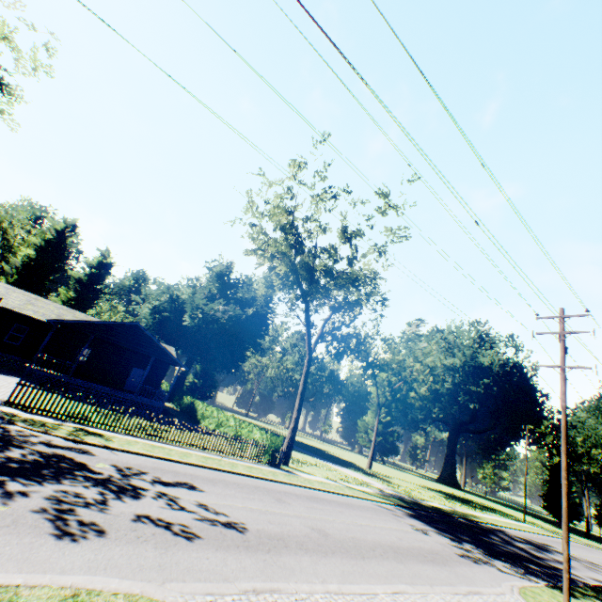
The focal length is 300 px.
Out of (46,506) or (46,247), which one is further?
(46,247)

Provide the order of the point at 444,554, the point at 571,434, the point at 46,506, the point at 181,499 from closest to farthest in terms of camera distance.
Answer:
the point at 46,506 → the point at 181,499 → the point at 444,554 → the point at 571,434

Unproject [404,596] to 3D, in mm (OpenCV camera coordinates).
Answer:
(2626, 7475, 7605)

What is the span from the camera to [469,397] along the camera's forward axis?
184 ft

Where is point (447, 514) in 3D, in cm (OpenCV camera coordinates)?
(1152, 1678, 2370)

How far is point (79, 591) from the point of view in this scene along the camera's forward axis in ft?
14.3

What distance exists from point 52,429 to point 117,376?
19.3 meters

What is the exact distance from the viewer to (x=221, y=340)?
4247 centimetres

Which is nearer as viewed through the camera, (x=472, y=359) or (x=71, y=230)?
(x=71, y=230)

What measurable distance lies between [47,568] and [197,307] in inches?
1414

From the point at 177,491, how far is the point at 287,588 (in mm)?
5166

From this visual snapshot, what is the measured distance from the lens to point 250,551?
738 cm

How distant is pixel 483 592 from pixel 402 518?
782cm

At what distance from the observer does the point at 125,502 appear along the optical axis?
25.7 ft

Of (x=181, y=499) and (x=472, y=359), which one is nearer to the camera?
(x=181, y=499)

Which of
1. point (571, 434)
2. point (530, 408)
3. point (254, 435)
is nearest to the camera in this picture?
point (254, 435)

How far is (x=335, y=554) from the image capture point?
29.2 feet

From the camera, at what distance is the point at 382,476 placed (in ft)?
127

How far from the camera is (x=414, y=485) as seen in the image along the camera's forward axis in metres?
40.2

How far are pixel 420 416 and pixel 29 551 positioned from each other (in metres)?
76.4

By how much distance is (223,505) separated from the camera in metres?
9.91

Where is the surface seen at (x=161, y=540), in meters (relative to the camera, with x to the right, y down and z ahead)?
(-3.05, 5.23, 6.58)

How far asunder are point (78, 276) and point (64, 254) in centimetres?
716
